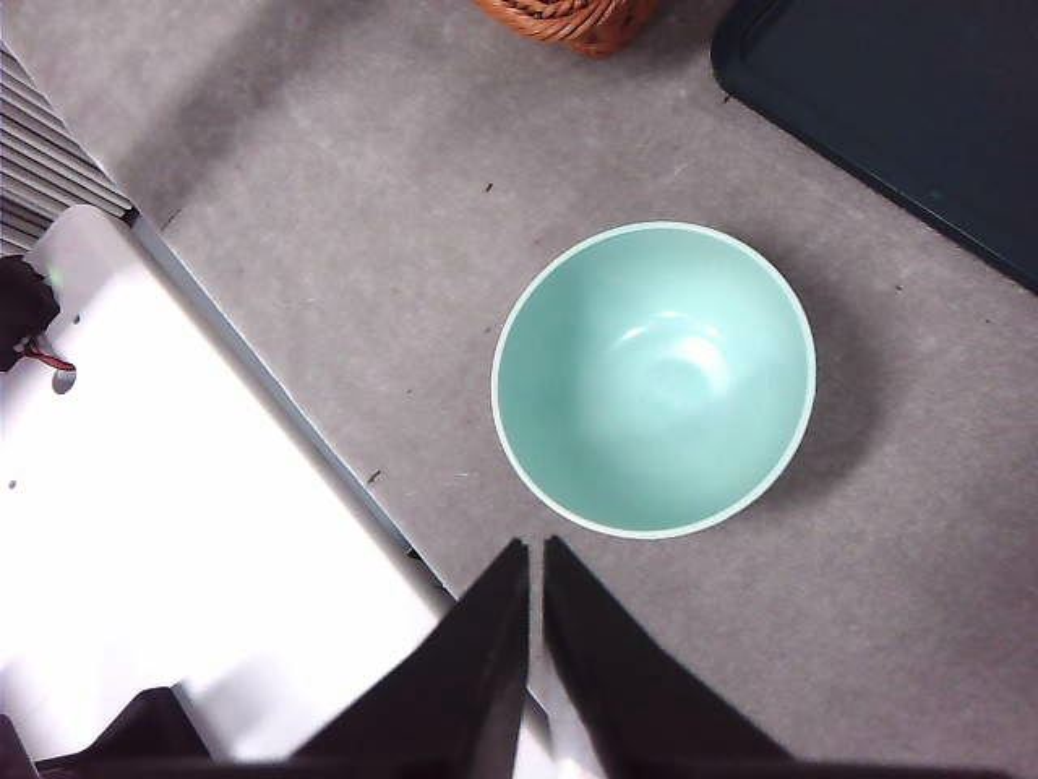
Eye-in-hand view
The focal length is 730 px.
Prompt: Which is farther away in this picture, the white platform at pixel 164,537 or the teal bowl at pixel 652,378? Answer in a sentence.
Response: Of the white platform at pixel 164,537 and the teal bowl at pixel 652,378, the more remote from the camera is the white platform.

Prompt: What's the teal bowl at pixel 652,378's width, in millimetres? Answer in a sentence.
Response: Measured across, the teal bowl at pixel 652,378 comes to 118 mm.

